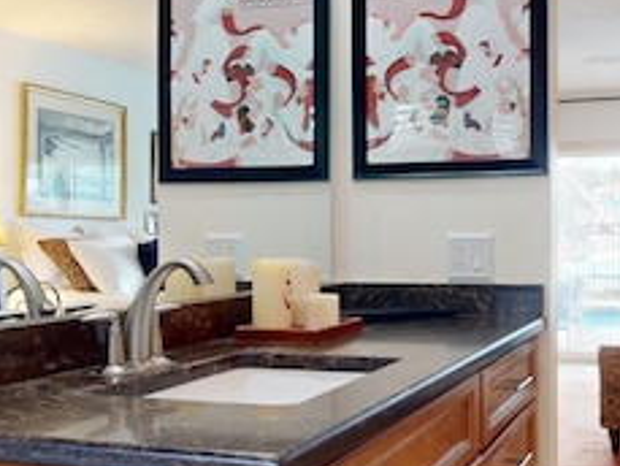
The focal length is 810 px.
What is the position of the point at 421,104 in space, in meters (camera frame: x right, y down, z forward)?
(0.31, -0.35, 2.16)

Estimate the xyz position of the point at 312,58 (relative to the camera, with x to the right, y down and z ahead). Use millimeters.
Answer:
(18, -483, 2262)

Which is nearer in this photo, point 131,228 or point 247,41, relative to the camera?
point 131,228

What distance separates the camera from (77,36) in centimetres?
173

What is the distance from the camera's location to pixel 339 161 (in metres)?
2.28

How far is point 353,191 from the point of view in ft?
7.44

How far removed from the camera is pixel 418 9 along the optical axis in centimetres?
216

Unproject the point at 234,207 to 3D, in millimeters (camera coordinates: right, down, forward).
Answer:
(-189, -68, 2205)

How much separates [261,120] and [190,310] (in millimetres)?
665

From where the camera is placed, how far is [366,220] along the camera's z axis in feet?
7.40

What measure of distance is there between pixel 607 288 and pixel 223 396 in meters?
6.23

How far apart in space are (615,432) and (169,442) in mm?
3576

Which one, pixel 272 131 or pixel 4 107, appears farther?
pixel 272 131

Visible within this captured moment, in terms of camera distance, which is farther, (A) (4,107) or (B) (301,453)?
(A) (4,107)

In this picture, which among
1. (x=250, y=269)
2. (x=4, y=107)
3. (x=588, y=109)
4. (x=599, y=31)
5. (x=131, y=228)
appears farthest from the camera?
(x=588, y=109)

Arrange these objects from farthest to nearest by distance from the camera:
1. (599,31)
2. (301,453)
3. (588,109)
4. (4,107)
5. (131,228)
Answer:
1. (588,109)
2. (599,31)
3. (131,228)
4. (4,107)
5. (301,453)

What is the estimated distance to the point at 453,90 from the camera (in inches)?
83.8

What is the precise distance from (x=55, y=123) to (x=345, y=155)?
93 cm

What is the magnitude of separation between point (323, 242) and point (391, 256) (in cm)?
19

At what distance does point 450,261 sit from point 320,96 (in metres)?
0.58

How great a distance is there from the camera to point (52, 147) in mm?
1485

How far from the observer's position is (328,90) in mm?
2259

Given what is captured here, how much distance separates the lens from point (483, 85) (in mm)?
2098
